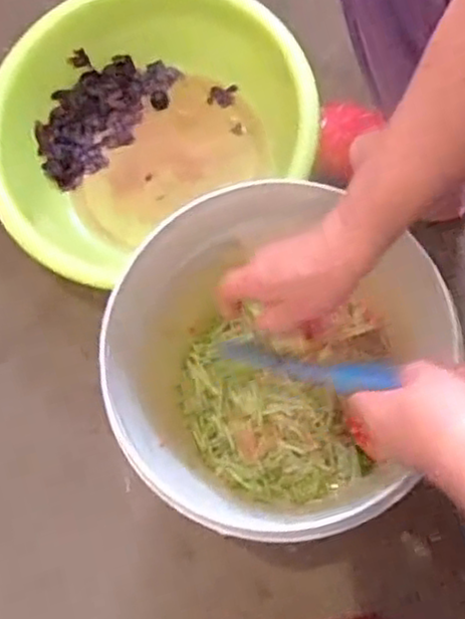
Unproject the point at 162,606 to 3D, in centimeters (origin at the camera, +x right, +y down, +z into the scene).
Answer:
(-7.2, 31.1, 72.5)

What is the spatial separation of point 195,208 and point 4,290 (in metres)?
0.370

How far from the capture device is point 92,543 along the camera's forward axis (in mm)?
749

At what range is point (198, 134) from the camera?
0.838 m

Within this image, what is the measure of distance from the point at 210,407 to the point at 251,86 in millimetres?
378

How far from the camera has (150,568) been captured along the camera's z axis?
73.9cm

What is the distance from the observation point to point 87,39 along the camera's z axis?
31.50 inches

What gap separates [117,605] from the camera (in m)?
0.726

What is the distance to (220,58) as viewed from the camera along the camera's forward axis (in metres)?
0.818

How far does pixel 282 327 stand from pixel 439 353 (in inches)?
10.36

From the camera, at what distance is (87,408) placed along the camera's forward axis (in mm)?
782

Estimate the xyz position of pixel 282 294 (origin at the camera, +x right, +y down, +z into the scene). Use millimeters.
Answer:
(34, -9, 464)

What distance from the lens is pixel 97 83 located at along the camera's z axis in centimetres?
83.5

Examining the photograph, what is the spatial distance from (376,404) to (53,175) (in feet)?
1.791

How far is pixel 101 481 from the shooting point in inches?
30.10

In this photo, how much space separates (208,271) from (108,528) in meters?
0.301

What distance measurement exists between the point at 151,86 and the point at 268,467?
0.466 meters

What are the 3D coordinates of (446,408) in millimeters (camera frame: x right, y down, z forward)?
(114, 53, 360)
